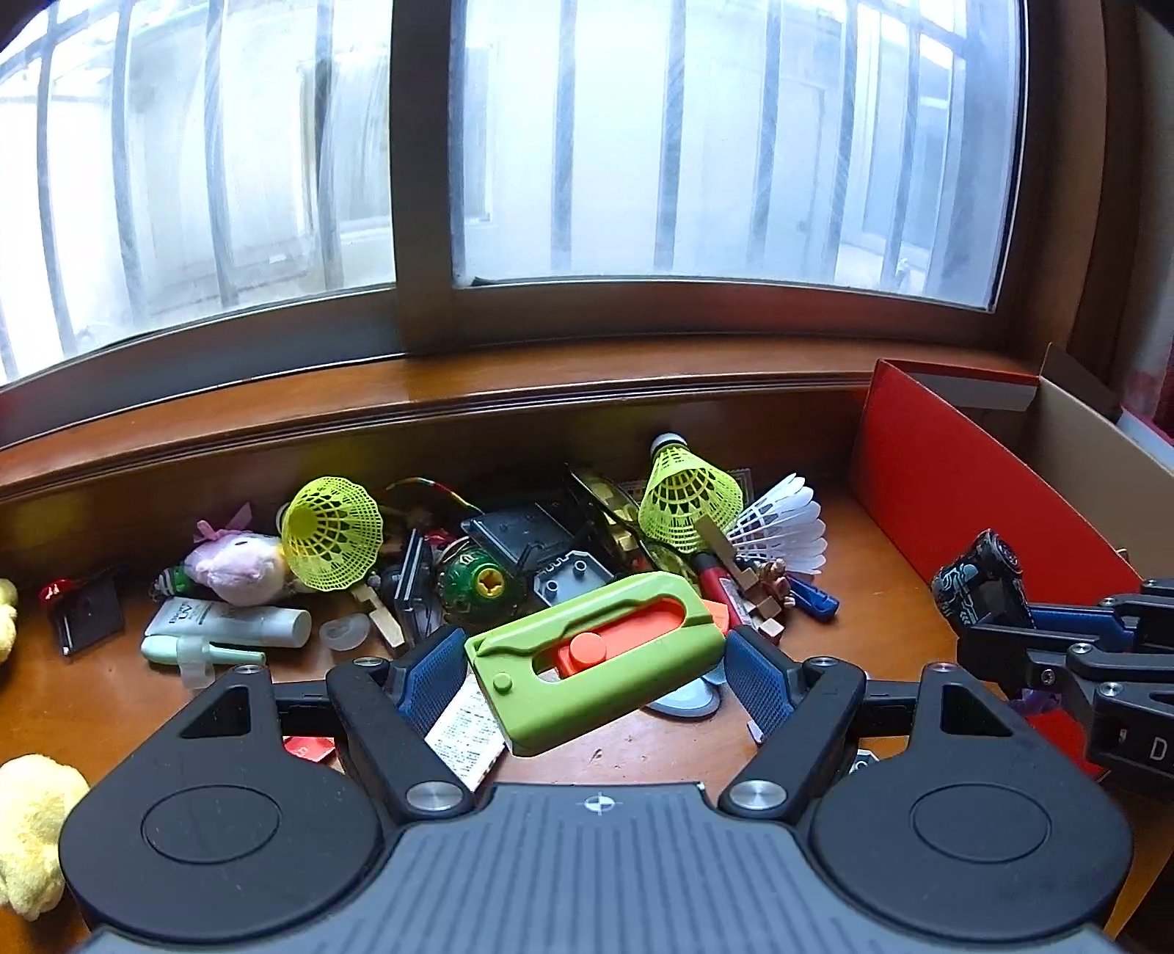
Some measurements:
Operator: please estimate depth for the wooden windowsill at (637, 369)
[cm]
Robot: Roughly 38 centimeters from the viewpoint.
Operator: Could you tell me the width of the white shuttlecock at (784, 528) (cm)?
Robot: Roughly 5 centimeters.
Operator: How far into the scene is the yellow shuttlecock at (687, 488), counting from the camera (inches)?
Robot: Its depth is about 13 inches.
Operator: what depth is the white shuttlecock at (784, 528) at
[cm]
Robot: The camera is 33 centimeters from the white shuttlecock at (784, 528).
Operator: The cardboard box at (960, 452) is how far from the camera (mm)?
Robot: About 303 millimeters.
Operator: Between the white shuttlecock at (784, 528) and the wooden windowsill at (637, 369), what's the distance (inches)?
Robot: Approximately 6 inches.
